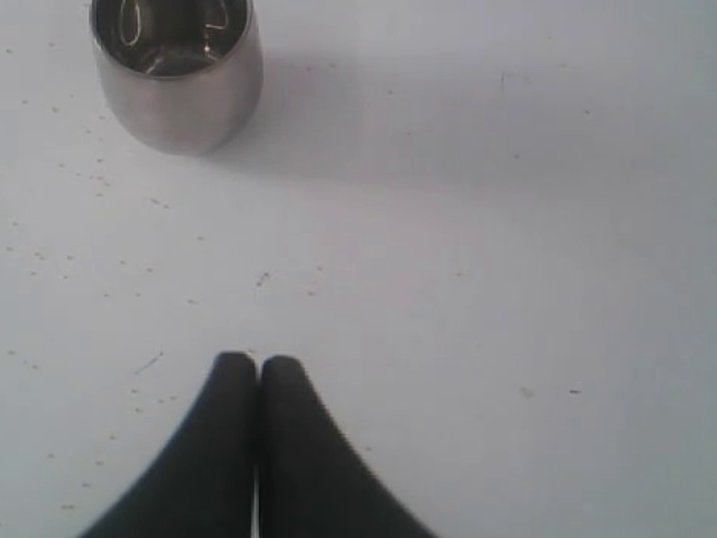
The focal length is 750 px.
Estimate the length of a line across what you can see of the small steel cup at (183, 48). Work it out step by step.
Real size ≈ 6.7 cm
Opposite edges: (98, 64), (258, 35)
Size in the image = √((258 − 98)² + (64 − 35)²) = 163 px
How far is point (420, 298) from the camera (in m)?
0.339
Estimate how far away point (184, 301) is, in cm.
34.2
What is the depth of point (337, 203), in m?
0.359
